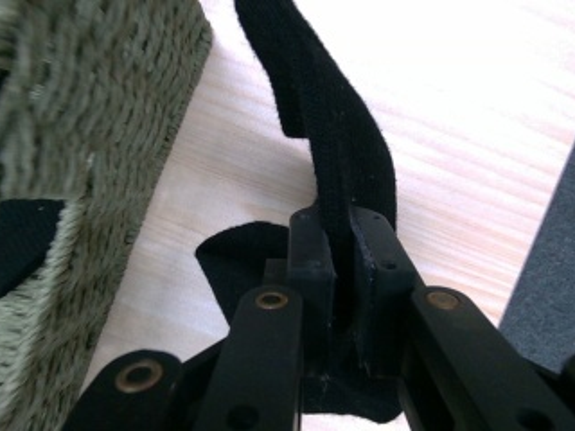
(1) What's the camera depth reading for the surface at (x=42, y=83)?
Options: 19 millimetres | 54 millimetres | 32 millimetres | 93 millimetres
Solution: 93 millimetres
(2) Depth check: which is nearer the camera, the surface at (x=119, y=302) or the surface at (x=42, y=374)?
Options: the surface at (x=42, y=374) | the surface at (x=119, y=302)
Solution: the surface at (x=42, y=374)
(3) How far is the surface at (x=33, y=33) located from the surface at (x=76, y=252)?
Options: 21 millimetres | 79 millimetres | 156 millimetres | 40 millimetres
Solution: 79 millimetres
